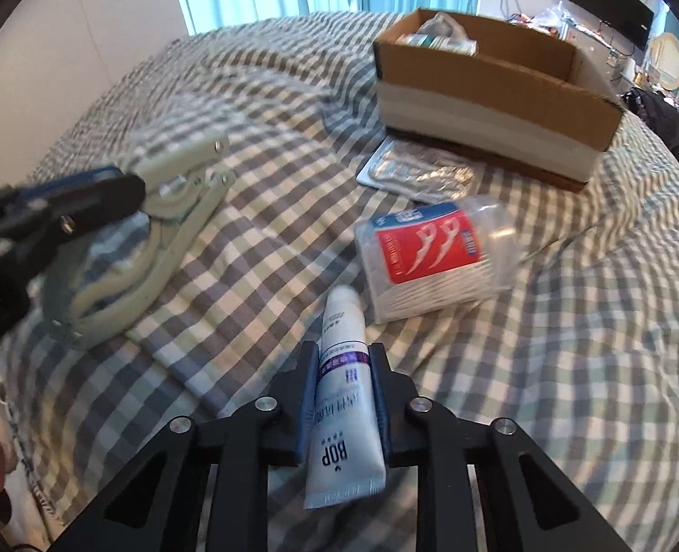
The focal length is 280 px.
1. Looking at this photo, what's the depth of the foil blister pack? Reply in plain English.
Roughly 217 millimetres.
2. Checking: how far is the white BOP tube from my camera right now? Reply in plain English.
82 millimetres.
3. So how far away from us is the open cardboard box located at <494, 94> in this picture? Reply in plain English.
Depth: 156 millimetres.
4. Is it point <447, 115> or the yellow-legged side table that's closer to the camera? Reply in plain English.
I don't see the yellow-legged side table anywhere in the frame.
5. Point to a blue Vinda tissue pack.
I can't answer that: there isn't a blue Vinda tissue pack in the photo.
